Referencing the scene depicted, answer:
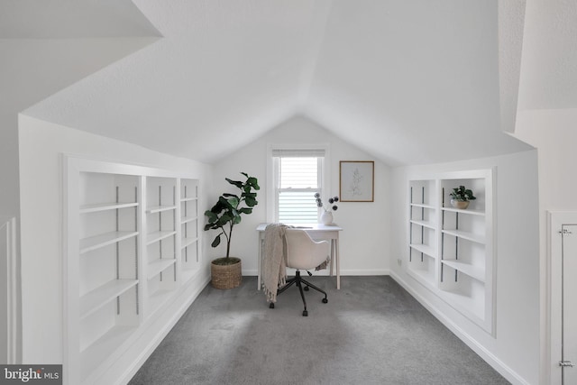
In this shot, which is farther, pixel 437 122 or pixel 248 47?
pixel 437 122

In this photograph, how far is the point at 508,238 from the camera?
1812mm

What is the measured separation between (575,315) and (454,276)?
1140 mm

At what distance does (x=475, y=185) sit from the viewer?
256 centimetres

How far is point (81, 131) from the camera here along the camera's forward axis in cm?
136

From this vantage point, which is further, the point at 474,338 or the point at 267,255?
the point at 267,255

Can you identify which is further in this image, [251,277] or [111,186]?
[251,277]

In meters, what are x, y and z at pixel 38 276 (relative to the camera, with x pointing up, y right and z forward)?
(-0.37, -1.11, 1.13)

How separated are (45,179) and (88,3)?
776 millimetres

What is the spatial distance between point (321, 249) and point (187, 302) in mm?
1632

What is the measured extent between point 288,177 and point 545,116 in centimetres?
297

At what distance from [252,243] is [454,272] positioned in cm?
264

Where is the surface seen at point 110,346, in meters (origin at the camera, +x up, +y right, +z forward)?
(-1.02, -1.18, 1.69)

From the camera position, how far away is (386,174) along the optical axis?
4.01m

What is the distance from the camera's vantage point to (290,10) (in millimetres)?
1395

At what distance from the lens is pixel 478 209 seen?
2.51 m

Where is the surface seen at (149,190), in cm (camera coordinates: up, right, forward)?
(2, -141, 259)

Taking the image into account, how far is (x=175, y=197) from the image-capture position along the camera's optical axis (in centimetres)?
261

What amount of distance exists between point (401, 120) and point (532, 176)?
1.04m

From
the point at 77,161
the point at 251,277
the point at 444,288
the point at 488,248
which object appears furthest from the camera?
the point at 251,277

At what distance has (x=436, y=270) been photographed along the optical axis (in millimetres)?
2730

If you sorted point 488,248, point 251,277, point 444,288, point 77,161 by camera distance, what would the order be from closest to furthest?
1. point 77,161
2. point 488,248
3. point 444,288
4. point 251,277

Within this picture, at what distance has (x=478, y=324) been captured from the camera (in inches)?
82.0
